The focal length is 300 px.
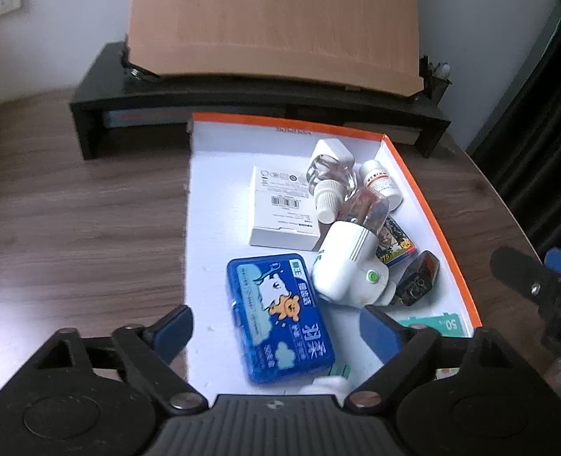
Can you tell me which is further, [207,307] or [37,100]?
[37,100]

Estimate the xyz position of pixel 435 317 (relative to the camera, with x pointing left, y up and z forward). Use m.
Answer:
(-0.129, -0.073, 0.223)

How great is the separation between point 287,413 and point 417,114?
1.354 feet

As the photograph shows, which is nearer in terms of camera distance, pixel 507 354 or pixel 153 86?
pixel 507 354

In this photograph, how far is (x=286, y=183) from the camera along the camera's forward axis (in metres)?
0.293

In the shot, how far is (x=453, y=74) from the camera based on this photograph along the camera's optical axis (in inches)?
22.39

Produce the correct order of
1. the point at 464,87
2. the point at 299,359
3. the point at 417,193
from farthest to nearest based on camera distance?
the point at 464,87, the point at 417,193, the point at 299,359

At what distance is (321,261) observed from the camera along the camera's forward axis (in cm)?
23.5

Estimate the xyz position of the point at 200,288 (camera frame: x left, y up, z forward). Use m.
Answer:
(0.066, -0.049, 0.242)

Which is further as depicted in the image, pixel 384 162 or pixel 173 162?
pixel 384 162

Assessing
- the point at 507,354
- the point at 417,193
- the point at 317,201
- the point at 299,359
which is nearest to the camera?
the point at 507,354

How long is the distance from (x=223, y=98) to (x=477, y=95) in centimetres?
71.5

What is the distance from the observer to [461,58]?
1.748ft

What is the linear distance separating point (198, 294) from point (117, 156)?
196mm

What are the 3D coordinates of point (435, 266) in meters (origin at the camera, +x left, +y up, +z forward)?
(-0.140, -0.034, 0.249)

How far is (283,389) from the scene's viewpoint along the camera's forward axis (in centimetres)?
19.9

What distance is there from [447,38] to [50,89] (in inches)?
30.54

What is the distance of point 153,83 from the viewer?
27.7 centimetres

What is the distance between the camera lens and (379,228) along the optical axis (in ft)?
0.777

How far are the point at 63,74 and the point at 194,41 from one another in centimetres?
28.6

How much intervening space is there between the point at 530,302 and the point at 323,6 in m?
0.489

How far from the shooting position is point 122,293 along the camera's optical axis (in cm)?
22.5

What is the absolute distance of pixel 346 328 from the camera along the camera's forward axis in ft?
0.797
